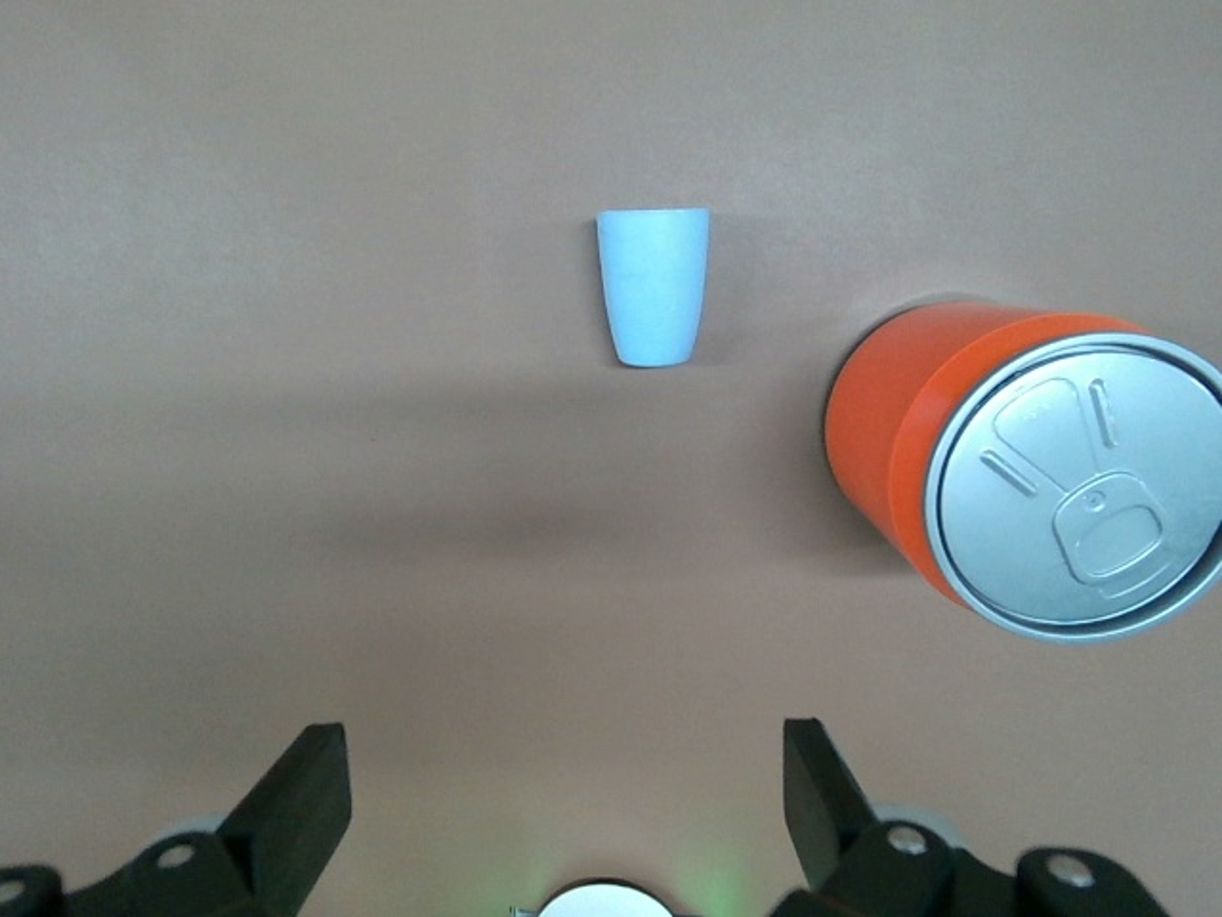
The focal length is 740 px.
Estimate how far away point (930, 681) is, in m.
0.624
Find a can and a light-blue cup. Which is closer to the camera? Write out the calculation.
Can: at (1033, 449), depth ≈ 36.9 cm
Light-blue cup: at (652, 249), depth ≈ 48.6 cm
Comparison: 36.9 < 48.6
Closer: can
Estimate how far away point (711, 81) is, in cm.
52.3
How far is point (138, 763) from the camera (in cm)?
69.6
